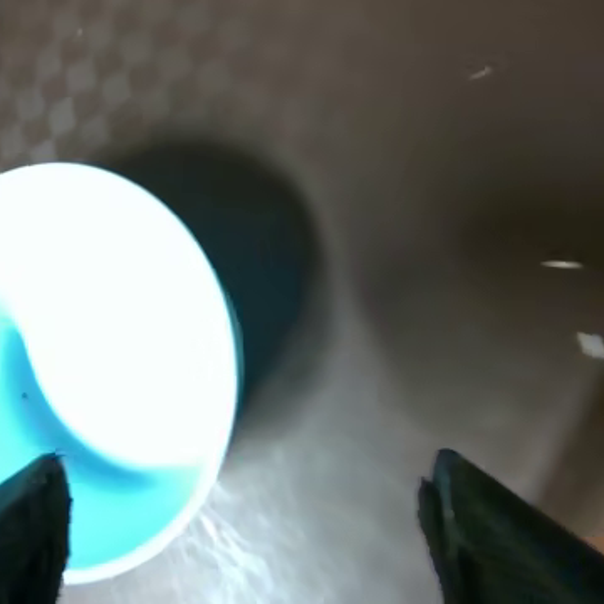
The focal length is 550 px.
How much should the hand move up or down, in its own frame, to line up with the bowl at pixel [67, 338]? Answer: 1.1 inches down
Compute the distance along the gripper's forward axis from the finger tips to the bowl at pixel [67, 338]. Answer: 4.3 inches
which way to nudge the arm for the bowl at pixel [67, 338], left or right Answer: left
